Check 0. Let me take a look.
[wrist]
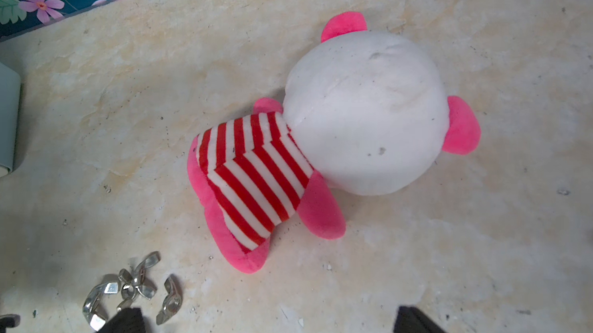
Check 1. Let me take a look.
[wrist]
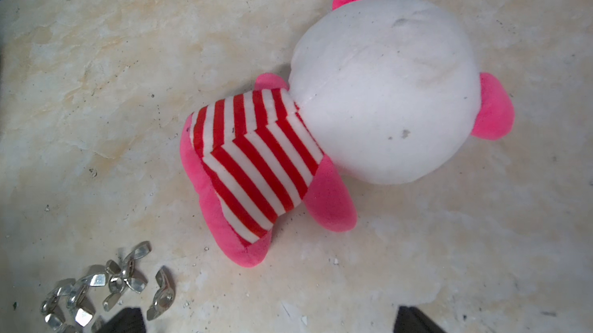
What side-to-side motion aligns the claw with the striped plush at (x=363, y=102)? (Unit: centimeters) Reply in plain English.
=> That's 5.4cm to the right.
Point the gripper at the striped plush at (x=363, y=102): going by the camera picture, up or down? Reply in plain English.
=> Up, in the image.
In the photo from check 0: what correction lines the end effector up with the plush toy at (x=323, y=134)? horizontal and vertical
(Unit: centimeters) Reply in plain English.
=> Move 4.0cm to the right and 3.2cm up to align with the plush toy at (x=323, y=134).
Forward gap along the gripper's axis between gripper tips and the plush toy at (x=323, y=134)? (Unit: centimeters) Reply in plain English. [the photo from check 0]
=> The plush toy at (x=323, y=134) is 9.7cm ahead.
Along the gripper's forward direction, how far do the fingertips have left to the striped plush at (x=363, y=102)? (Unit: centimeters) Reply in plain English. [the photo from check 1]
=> Close to 7.9cm.
